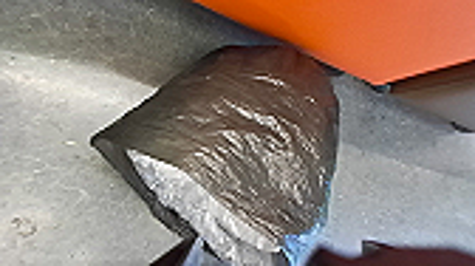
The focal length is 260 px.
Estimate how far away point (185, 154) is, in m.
0.238
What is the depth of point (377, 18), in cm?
35.2
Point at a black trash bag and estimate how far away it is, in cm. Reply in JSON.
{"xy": [221, 148], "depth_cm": 25.3}
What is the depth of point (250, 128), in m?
0.279
